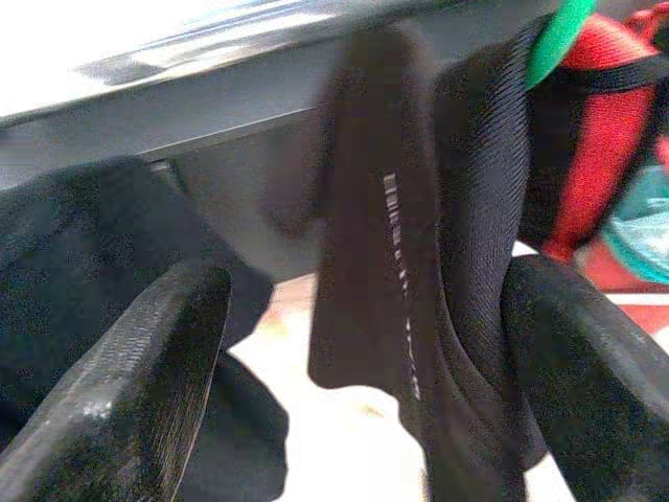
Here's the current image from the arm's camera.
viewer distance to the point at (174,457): 7 cm
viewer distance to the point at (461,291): 9 cm
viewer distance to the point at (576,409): 7 cm
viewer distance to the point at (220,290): 9 cm
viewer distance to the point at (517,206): 9 cm
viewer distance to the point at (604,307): 7 cm
